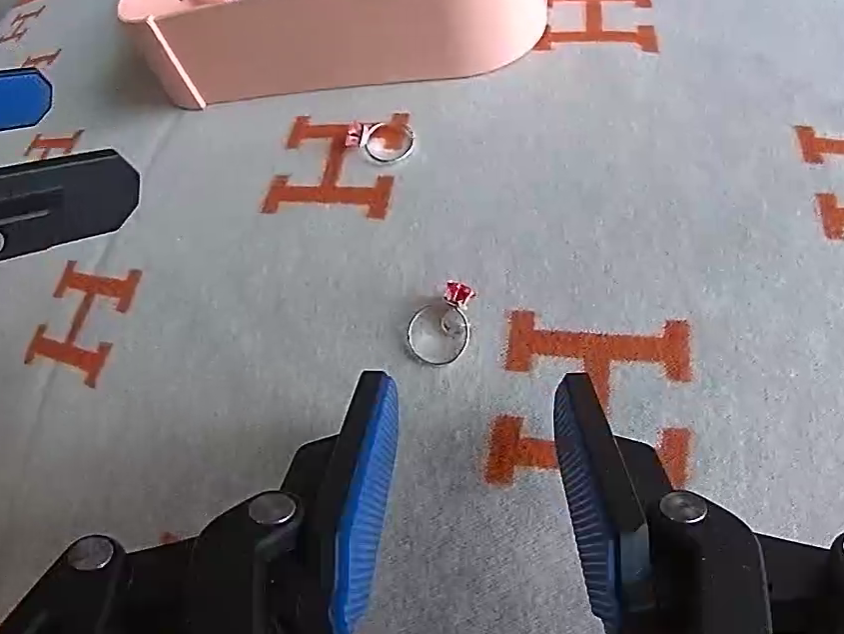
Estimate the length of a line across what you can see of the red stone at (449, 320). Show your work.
Actual span ≈ 2.3 cm
Edges: (416, 359), (473, 293)
Span in pixels = sqrt((473 - 416)^2 + (359 - 293)^2) = 87 px
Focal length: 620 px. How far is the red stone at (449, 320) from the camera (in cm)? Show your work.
Distance = focal length * actual span / span in pixels = 620 * 2.3 / 87 = 16.4 cm
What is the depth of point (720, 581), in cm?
6.2
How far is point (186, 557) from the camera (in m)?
0.072
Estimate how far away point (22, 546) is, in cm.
13.9
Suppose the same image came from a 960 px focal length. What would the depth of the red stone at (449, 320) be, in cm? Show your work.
Distance = focal length * actual span / span in pixels = 960 * 2.3 / 87 = 25.4 cm
